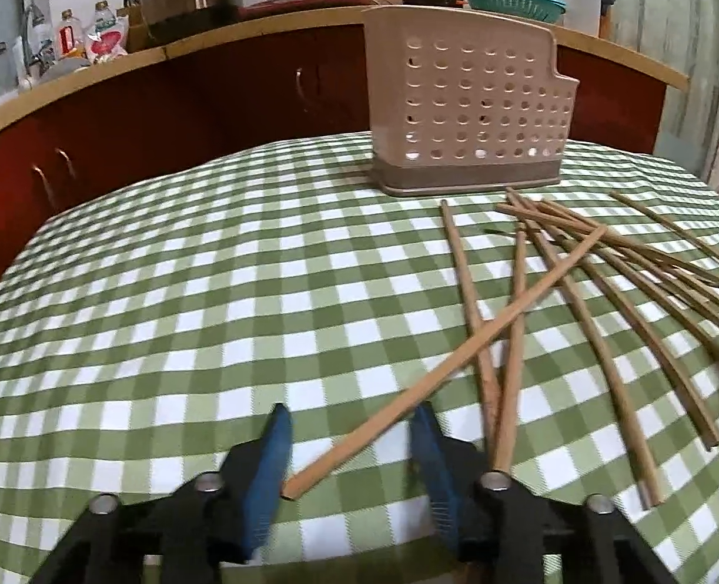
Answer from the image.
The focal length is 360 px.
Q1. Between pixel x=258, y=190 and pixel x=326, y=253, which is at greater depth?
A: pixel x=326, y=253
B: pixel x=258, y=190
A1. B: pixel x=258, y=190

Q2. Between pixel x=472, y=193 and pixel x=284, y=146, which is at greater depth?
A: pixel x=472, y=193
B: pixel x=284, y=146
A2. B: pixel x=284, y=146

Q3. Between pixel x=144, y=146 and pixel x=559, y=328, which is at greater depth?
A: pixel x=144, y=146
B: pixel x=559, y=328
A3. A: pixel x=144, y=146

